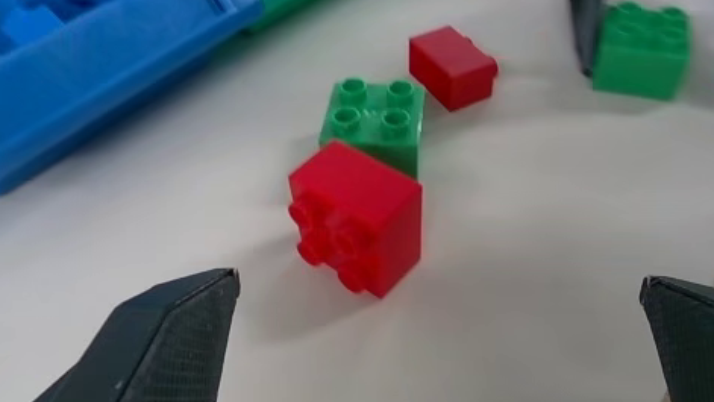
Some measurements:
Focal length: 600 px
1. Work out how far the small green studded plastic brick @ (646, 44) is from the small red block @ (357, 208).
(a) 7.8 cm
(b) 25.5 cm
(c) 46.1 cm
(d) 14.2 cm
(d) 14.2 cm
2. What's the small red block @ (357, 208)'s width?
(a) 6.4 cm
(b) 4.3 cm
(b) 4.3 cm
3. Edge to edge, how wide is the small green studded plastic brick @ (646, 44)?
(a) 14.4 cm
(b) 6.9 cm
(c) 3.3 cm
(c) 3.3 cm
